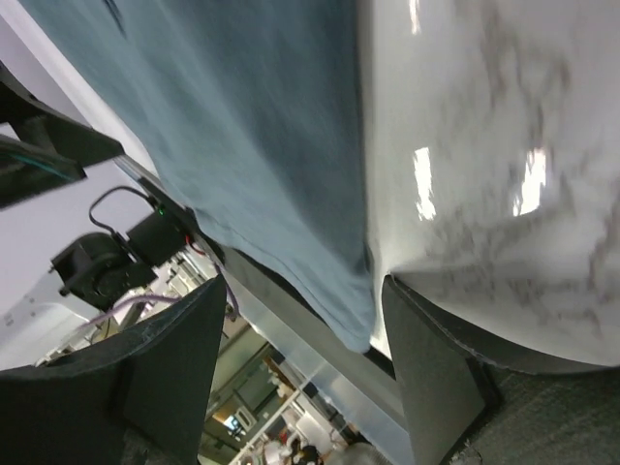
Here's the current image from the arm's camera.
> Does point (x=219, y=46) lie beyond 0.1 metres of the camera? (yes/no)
no
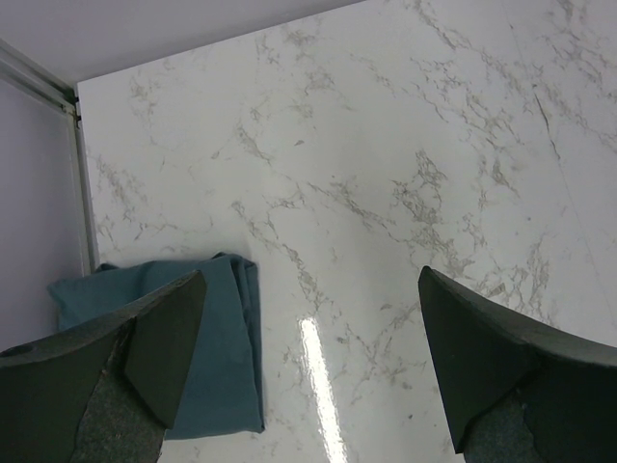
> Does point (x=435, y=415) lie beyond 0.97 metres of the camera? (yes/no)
no
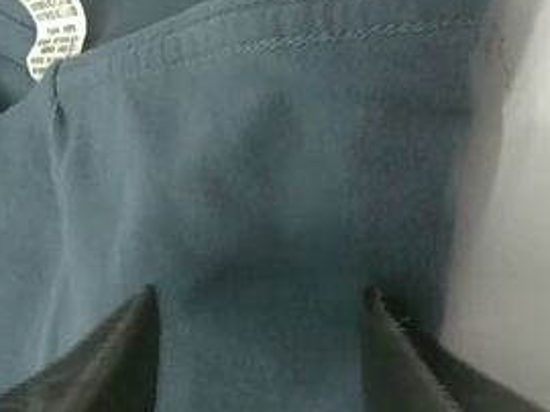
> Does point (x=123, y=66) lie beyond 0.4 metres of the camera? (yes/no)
no
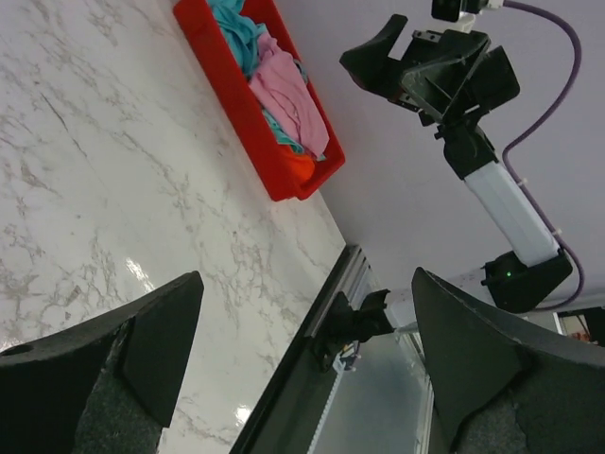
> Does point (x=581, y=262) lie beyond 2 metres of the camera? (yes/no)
no
